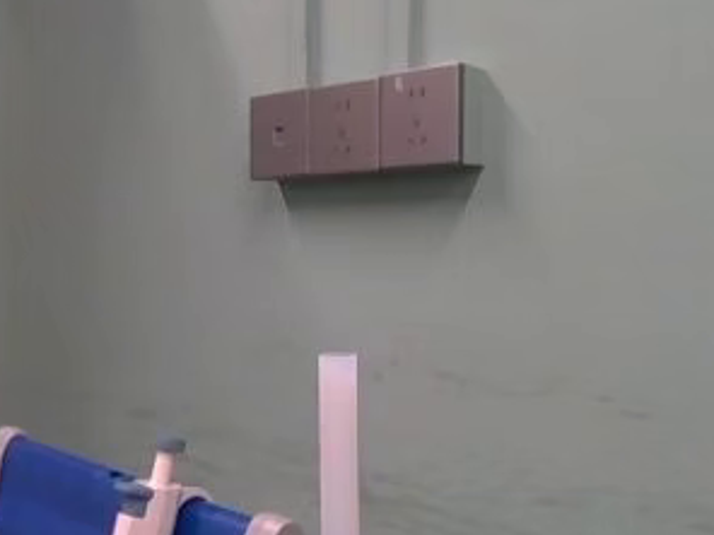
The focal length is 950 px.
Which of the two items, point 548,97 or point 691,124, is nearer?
point 691,124

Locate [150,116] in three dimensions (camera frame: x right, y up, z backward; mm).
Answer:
(-252, 184, -1143)

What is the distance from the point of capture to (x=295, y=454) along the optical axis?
0.978 metres

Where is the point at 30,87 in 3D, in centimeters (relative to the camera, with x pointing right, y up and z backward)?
(-47.0, 25.9, -133.1)

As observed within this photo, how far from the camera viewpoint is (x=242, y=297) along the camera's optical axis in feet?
3.391

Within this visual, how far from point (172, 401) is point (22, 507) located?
492 mm

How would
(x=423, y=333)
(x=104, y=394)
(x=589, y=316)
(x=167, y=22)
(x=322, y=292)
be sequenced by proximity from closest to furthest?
(x=589, y=316) → (x=423, y=333) → (x=322, y=292) → (x=167, y=22) → (x=104, y=394)

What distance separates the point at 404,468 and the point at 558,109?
1.151ft

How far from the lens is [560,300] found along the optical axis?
0.784m

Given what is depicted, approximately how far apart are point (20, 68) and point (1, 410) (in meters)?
0.508

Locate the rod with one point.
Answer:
[336, 468]

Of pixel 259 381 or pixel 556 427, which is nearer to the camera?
pixel 556 427

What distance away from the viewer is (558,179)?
0.787 m

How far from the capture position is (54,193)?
1.284m

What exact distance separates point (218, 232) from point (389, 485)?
0.347 metres

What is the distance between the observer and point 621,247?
2.470ft

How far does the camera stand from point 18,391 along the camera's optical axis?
4.406ft

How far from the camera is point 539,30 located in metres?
0.801
